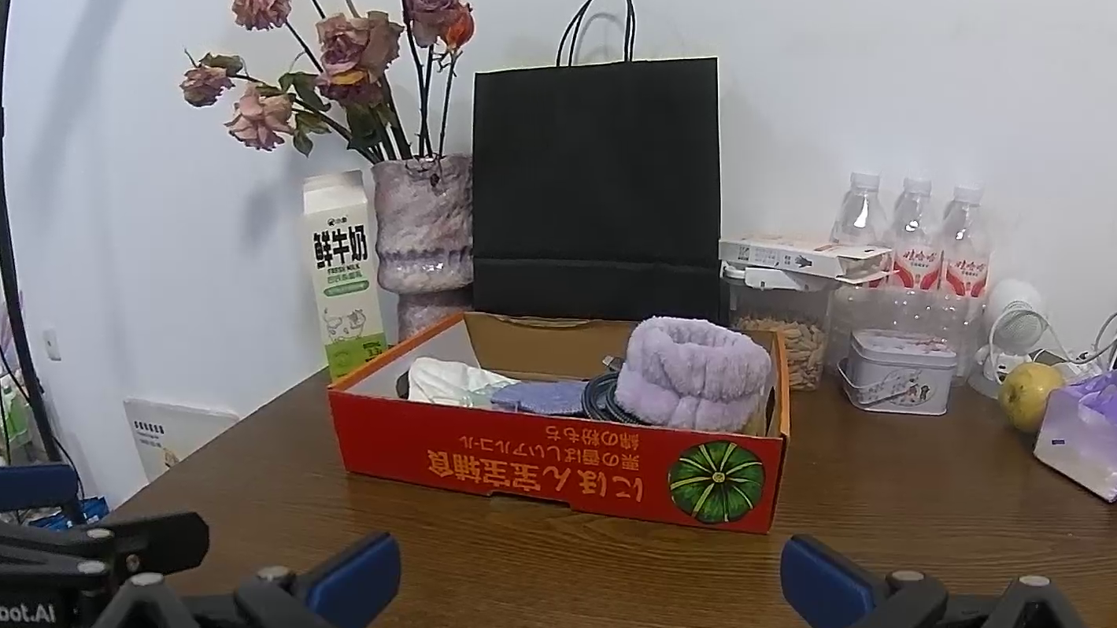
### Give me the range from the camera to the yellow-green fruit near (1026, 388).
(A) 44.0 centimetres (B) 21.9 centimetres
A

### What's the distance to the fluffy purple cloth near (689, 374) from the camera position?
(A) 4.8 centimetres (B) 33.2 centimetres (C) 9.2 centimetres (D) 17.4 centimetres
B

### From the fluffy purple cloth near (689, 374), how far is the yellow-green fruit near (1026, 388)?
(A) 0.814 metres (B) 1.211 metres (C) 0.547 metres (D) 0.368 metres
D

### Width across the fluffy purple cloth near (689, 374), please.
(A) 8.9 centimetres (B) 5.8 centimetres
A

